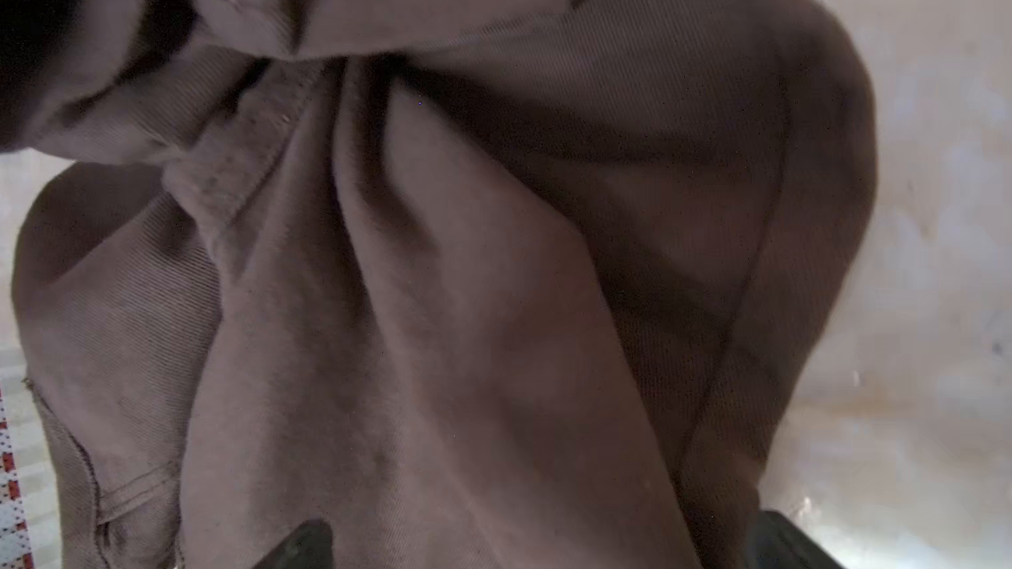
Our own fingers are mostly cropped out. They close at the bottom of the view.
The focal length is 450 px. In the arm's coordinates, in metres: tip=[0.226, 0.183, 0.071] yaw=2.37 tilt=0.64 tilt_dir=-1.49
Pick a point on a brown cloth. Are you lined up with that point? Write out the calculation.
Brown cloth: at (429, 271)
Going straight down, the gripper lands at: (631, 453)
Gap right in the image ~ -0.043 m
Gap up in the image ~ 0.056 m
Image right, in the arm's axes = (cos(yaw), sin(yaw)) = (cos(2.37), sin(2.37)) = (-0.717, 0.697)
Image up, in the arm's axes = (-sin(yaw), cos(yaw)) = (-0.697, -0.717)
Move = gap right * image right + gap up * image up = -0.043 * (-0.717, 0.697) + 0.056 * (-0.697, -0.717) = (-0.008, -0.070) m
New position = tip + move = (0.226, 0.183) + (-0.008, -0.070) = (0.218, 0.113) m
Distance to move = sqrt((-0.008)**2 + (-0.070)**2) = 0.070 m
Lined up (within 0.02 m)? 0.070 >= 0.02, so no
